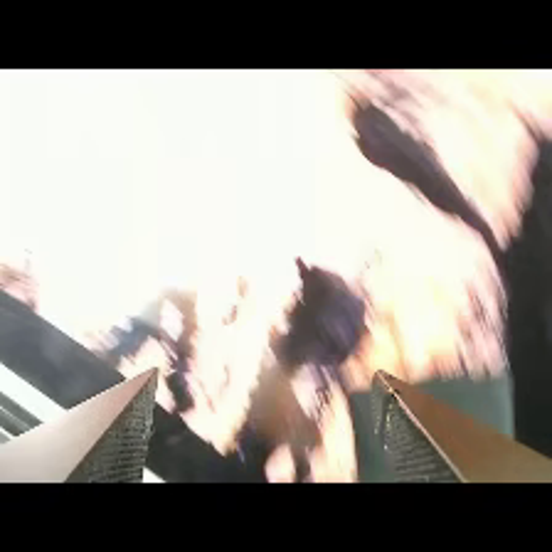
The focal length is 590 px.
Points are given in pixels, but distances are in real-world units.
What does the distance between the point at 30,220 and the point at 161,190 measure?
6.4 centimetres

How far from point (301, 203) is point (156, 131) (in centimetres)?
7.9

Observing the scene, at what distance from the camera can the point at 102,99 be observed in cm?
28.1

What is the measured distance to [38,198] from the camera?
0.925ft

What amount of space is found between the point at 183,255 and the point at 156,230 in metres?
0.018

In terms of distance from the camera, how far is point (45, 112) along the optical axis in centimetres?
27.8

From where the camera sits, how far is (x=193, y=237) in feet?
0.953

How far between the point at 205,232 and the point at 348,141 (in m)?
0.084

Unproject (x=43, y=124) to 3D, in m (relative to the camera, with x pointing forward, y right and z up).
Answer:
(0.279, -0.101, 0.076)

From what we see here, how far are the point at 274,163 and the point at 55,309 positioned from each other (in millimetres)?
128

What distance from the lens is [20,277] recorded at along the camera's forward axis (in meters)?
0.285

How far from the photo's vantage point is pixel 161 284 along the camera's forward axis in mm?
291

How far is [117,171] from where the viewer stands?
28.4cm

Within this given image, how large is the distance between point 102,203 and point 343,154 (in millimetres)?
121

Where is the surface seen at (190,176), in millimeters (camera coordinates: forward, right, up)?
(288, -32, 53)

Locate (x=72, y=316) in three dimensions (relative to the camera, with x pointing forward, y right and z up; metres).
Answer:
(0.288, -0.090, -0.015)

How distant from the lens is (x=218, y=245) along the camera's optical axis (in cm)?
29.2

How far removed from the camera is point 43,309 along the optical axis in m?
0.287
